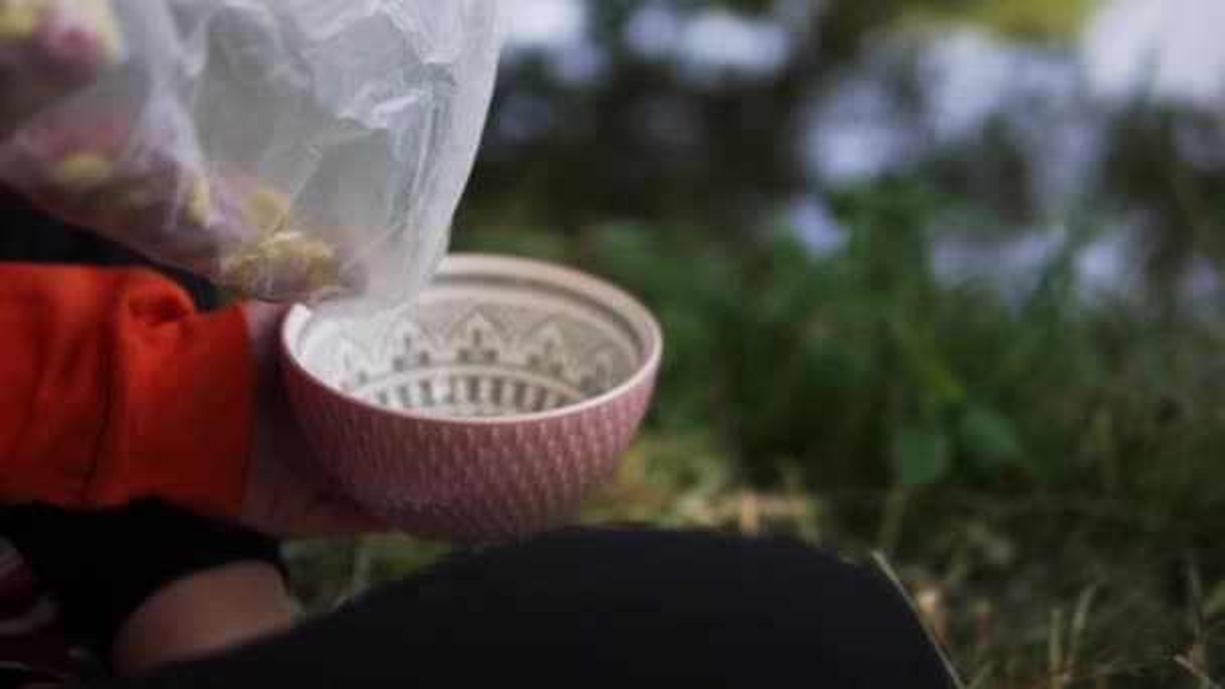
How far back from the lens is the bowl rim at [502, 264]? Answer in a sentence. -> The estimated depth of the bowl rim at [502, 264] from the camera is 92.5 centimeters.
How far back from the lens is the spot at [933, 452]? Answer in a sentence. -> The estimated depth of the spot at [933, 452] from the camera is 110.1 centimeters.
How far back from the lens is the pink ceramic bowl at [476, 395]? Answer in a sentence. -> The estimated depth of the pink ceramic bowl at [476, 395] from the camera is 93.3 centimeters.
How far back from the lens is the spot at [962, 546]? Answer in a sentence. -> The estimated depth of the spot at [962, 546] from the camera is 110.7 centimeters.
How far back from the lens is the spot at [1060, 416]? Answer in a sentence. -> The estimated depth of the spot at [1060, 416] from the camera is 117.9 centimeters.
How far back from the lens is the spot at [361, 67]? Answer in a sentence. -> The estimated depth of the spot at [361, 67] from the camera is 76.0 centimeters.
